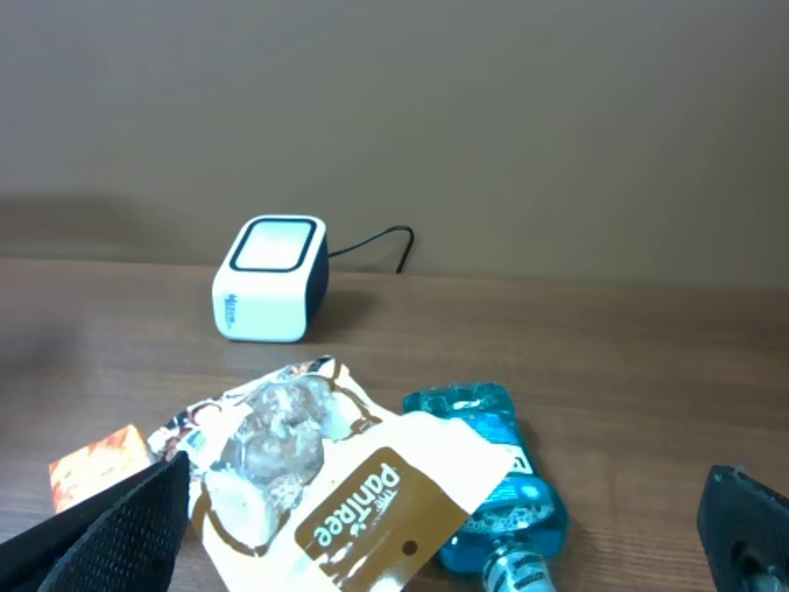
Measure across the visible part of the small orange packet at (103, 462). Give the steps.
Physical span ~ 6.0 cm
Opposite edges: (51, 489), (145, 442)
Span in pixels = sqrt((145 - 51)**2 + (489 - 442)**2) = 105 px
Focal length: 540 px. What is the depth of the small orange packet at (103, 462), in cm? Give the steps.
Depth = focal length * physical span / span in pixels = 540 * 6.0 / 105 = 30.9 cm
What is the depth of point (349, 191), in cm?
60.6
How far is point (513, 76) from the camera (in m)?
0.53
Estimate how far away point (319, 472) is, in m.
0.30
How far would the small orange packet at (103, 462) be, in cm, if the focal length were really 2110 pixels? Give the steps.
Depth = focal length * physical span / span in pixels = 2110 * 6.0 / 105 = 120.6 cm
